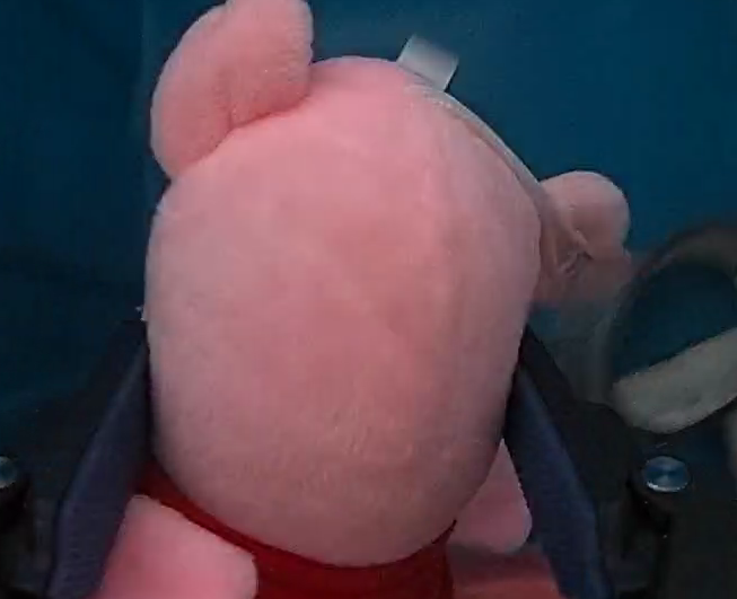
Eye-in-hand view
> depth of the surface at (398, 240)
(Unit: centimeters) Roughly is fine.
The surface at (398, 240) sits about 9 centimeters away.
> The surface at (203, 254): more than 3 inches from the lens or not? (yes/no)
Yes
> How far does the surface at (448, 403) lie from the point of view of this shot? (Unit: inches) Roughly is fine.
Its depth is about 4 inches.
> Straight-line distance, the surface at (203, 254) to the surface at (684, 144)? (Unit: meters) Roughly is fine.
My estimate is 0.26 meters.
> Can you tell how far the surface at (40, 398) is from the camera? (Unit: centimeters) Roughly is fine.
Depth: 21 centimeters.
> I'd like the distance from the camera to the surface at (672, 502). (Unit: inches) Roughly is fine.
Approximately 3 inches.
